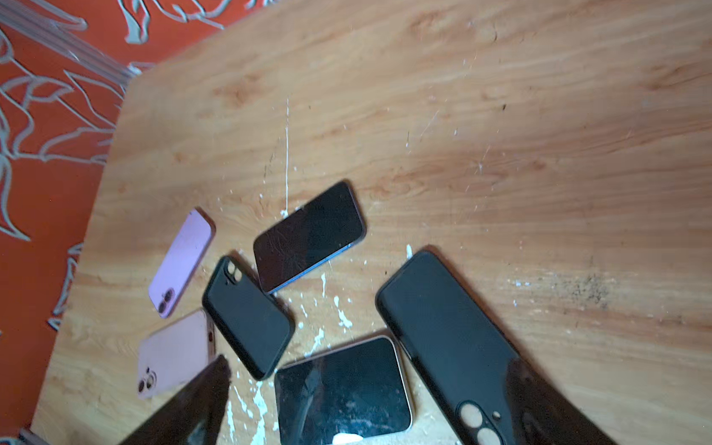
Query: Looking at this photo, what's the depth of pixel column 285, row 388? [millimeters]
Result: 306
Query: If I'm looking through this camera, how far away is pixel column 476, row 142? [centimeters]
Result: 26.7
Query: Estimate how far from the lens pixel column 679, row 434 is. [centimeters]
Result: 17.1
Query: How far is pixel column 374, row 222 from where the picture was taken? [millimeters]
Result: 304
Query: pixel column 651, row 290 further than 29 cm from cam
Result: No.
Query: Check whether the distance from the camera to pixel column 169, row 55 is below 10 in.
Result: No.
